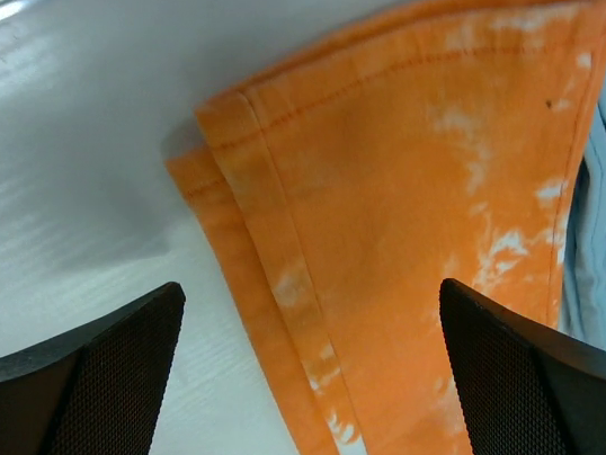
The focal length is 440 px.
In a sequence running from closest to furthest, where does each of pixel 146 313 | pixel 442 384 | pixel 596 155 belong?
pixel 146 313
pixel 596 155
pixel 442 384

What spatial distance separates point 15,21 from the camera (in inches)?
4.79

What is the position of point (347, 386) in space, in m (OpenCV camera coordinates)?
(0.023, 0.084, 0.230)

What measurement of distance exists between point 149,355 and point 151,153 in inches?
2.65

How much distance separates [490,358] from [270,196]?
3.61 inches

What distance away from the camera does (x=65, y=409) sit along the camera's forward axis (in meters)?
0.080

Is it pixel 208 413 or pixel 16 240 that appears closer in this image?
pixel 16 240

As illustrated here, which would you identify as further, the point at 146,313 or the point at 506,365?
the point at 146,313

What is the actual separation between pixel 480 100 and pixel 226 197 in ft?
0.335

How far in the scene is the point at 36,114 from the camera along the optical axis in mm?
132

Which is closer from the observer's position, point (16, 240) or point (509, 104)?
point (16, 240)

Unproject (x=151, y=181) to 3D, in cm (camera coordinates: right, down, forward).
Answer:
(-5.2, -1.6, 15.3)

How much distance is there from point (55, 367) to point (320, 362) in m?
0.150

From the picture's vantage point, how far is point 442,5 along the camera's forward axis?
0.488 ft

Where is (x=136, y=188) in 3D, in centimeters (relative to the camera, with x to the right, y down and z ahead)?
(-5.7, -1.3, 15.2)

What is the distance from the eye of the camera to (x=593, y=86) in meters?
0.157

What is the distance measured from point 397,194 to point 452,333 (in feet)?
0.251

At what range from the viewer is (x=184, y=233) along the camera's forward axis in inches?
6.49

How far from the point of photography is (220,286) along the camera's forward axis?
18.0cm

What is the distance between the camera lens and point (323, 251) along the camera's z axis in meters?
0.187

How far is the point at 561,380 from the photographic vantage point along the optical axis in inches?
2.92

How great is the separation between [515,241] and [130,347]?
196 millimetres

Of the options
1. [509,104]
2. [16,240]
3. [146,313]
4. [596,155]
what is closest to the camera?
[146,313]
